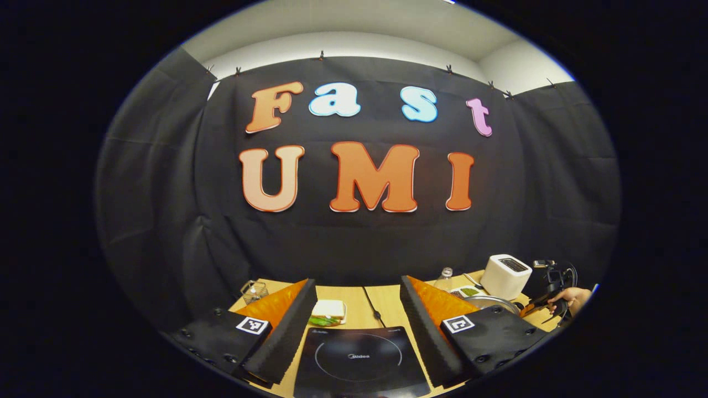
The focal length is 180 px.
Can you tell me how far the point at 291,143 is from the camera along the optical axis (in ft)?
1.966

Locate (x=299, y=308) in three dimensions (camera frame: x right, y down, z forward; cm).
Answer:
(-3.5, 8.0, 9.1)

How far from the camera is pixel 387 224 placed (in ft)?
2.154

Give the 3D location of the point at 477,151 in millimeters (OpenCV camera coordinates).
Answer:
(544, -240, 612)

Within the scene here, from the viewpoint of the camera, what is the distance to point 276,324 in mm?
67

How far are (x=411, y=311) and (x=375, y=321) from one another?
53.5 centimetres

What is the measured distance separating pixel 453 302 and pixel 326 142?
625mm

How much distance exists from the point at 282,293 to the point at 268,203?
60.8 cm

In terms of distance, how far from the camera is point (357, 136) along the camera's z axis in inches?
23.56

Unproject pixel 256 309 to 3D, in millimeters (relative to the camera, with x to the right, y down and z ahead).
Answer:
(-59, 76, 76)

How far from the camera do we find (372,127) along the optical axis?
1.946ft

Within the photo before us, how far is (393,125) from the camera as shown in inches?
23.28

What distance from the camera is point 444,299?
89mm

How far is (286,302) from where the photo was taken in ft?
0.302

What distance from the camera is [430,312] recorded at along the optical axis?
7.8cm
